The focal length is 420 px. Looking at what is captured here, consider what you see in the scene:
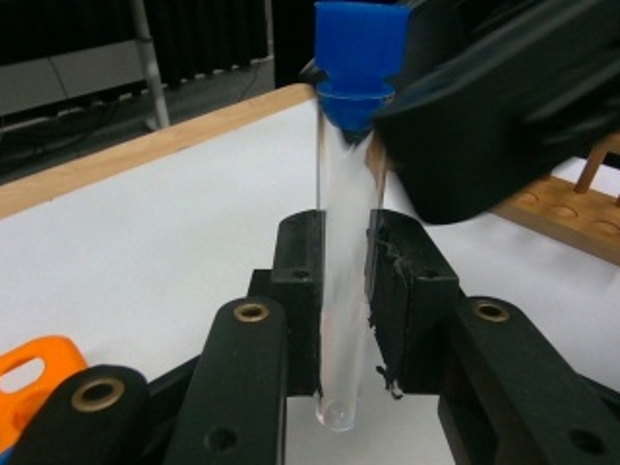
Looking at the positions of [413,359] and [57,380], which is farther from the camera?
[57,380]

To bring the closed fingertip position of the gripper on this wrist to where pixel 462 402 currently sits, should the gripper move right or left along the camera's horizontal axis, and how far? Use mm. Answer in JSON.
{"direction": "right", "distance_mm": 18}

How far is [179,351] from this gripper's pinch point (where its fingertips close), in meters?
0.165

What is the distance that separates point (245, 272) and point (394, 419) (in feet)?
0.450

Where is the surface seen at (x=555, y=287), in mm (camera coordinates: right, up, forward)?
(165, -37, 283)

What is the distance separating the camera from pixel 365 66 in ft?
0.200

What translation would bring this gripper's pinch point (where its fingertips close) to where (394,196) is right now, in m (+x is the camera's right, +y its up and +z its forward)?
(0.065, 0.039, 0.253)

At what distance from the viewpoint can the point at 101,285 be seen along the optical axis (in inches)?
11.11

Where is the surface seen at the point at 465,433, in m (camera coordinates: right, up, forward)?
(0.026, -0.033, 0.069)

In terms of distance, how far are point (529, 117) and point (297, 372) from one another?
2.47 inches

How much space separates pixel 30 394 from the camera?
170 mm

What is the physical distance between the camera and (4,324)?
25.5cm

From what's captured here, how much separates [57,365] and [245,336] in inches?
6.16

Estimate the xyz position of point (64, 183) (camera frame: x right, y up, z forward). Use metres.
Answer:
(-0.247, 0.050, 0.420)

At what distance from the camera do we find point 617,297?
278 millimetres

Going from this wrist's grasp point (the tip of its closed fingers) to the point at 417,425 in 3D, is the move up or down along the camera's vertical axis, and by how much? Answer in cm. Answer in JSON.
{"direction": "down", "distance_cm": 8.9}

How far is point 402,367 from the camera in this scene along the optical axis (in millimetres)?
81

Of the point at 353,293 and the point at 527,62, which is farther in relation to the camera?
the point at 353,293

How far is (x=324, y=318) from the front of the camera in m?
0.086

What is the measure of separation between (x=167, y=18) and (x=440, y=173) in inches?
91.30

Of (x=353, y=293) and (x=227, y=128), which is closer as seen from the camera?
(x=353, y=293)

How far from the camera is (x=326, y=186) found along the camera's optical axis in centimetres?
7.3

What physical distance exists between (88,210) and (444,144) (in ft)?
1.147

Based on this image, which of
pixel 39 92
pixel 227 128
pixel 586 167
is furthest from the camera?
pixel 39 92

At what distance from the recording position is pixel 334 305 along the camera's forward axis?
3.32 inches

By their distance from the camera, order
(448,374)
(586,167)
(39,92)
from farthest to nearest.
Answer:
(39,92) → (586,167) → (448,374)

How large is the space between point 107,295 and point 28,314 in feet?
0.156
